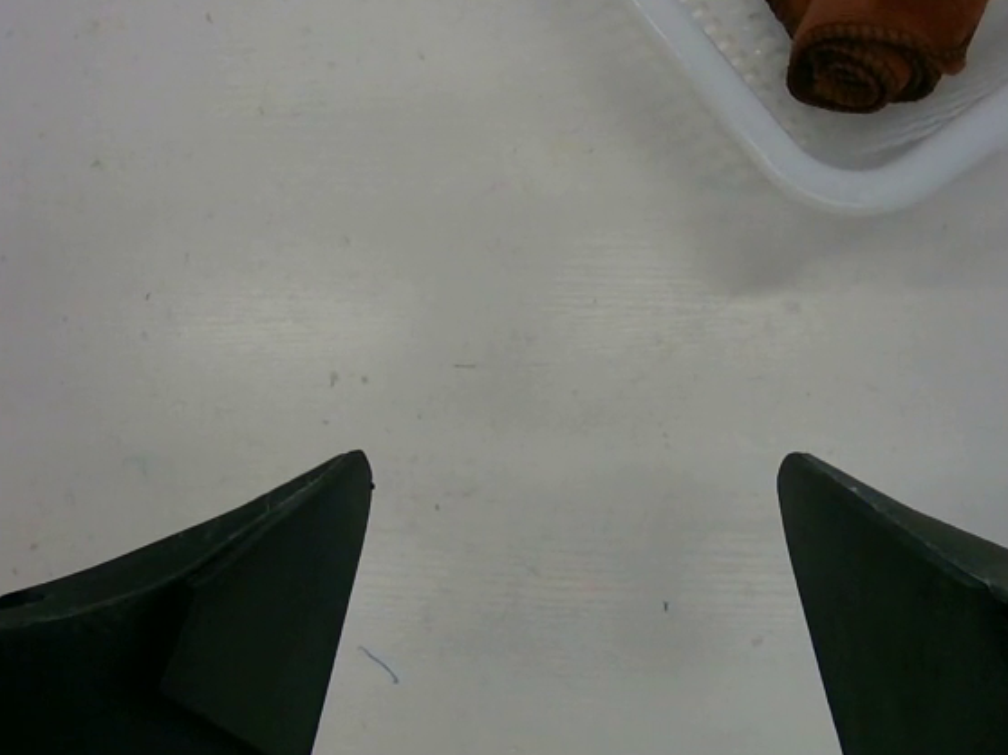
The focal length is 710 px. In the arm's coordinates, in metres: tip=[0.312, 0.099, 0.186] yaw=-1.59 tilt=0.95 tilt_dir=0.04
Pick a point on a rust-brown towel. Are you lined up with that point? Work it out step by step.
Rust-brown towel: at (880, 17)
Spot straight below the gripper: (611, 452)
Offset right in the picture ≈ 0.100 m
Offset up in the picture ≈ 0.156 m
Picture right, in the arm's axes = (cos(yaw), sin(yaw)) = (cos(-1.59), sin(-1.59)) = (-0.019, -1.000)
Picture up, in the arm's axes = (-sin(yaw), cos(yaw)) = (1.000, -0.019)
Move = offset right * picture right + offset up * picture up = 0.100 * (-0.019, -1.000) + 0.156 * (1.000, -0.019) = (0.154, -0.103) m
New position = tip + move = (0.312, 0.099) + (0.154, -0.103) = (0.466, -0.004) m
Distance to move = sqrt(0.154^2 + (-0.103)^2) = 0.185 m
Lined up (within 0.02 m)? 0.185 >= 0.02, so no
